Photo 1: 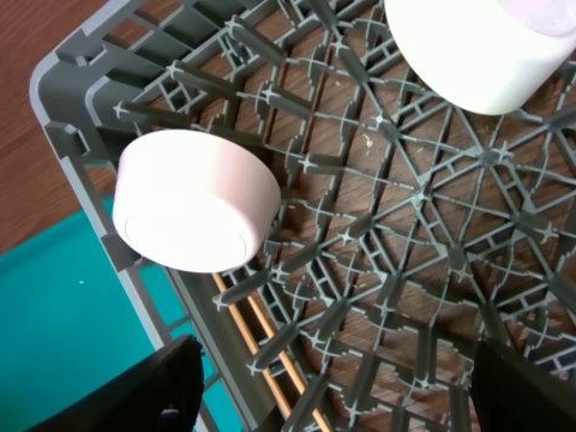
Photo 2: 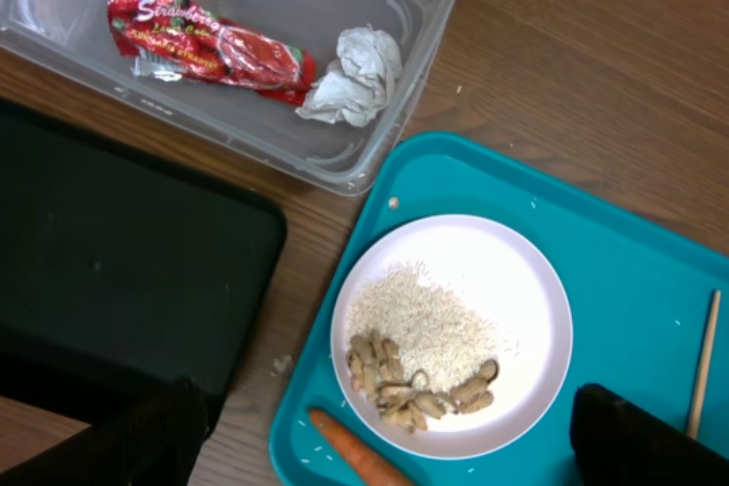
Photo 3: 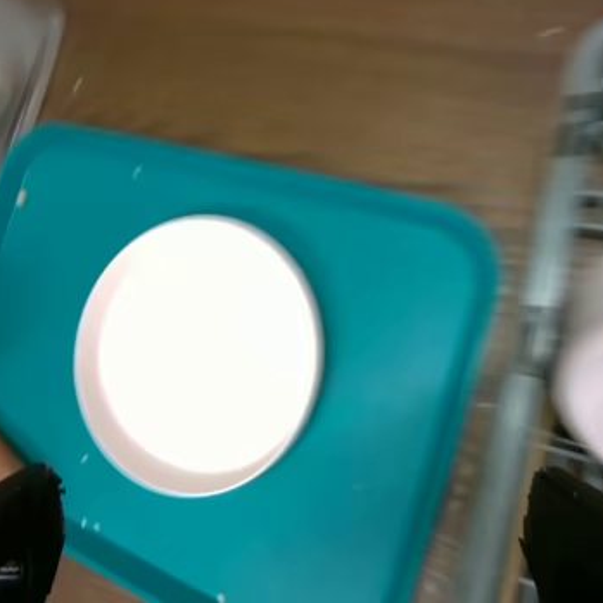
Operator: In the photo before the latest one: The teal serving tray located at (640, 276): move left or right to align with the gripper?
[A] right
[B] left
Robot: B
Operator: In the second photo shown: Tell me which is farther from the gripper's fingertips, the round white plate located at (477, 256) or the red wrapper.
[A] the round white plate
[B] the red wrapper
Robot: B
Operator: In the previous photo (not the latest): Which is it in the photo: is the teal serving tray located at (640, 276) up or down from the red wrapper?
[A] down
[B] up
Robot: A
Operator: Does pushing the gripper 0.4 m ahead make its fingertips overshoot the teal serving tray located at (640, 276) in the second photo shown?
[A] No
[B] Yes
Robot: B
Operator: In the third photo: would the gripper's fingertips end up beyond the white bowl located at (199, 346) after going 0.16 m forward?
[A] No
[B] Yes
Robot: A
